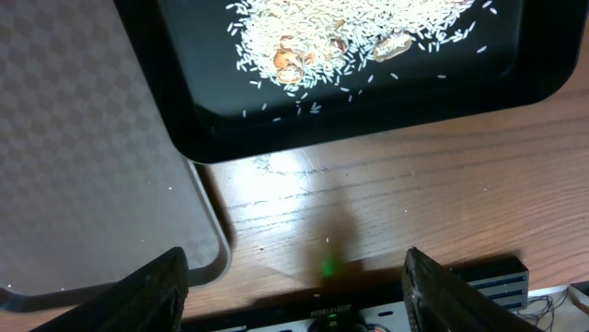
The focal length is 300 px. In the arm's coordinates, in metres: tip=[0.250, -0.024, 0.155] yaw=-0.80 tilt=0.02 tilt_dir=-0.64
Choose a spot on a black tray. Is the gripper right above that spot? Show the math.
Black tray: at (506, 77)
Where the gripper would land: (289, 128)
Offset right in the picture ≈ 0.165 m
Offset up in the picture ≈ 0.038 m
Picture right, in the arm's axes = (cos(yaw), sin(yaw)) = (cos(-0.80), sin(-0.80)) = (0.697, -0.717)
Picture up, in the arm's axes = (-sin(yaw), cos(yaw)) = (0.717, 0.697)
Move = offset right × picture right + offset up × picture up = 0.165 × (0.697, -0.717) + 0.038 × (0.717, 0.697) = (0.142, -0.092) m
Goal = tip + move = (0.250, -0.024) + (0.142, -0.092) = (0.392, -0.116) m
Distance to move = √(0.142² + (-0.092)²) = 0.169 m
Lined up (within 0.02 m)? 0.169 ≥ 0.02, so no
